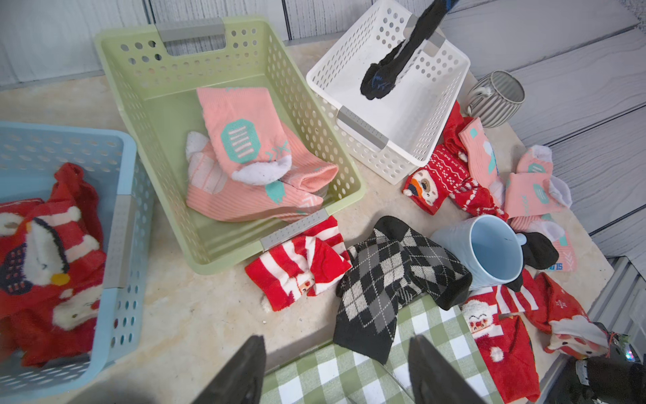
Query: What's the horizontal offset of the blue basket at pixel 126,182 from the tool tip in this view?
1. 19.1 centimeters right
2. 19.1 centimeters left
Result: 2
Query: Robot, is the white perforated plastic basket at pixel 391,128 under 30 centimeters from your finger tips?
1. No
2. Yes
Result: 1
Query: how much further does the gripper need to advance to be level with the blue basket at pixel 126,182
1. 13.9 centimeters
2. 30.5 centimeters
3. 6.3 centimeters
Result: 1
